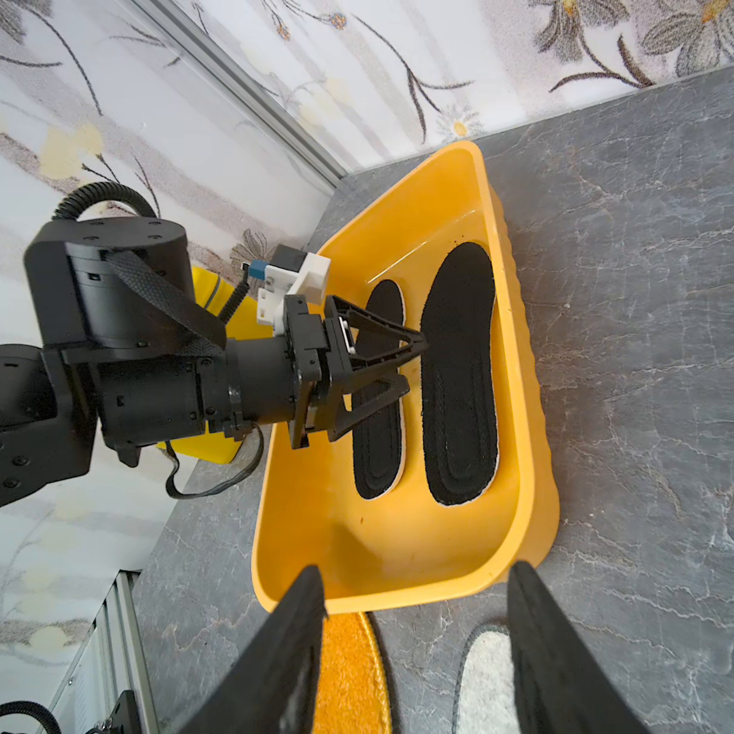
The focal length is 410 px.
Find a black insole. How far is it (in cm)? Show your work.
Location: (458, 307)
Opposite edges: (456, 248), (461, 503)
Size in the image = √((461 − 456)² + (503 − 248)²) = 255 px
Actual size ≈ 22.4 cm
Depth = focal length × actual size ÷ size in the image = 410 × 22.4 ÷ 255 = 36.0 cm
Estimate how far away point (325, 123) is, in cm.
66.7
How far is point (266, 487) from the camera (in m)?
0.353
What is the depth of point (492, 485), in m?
0.292
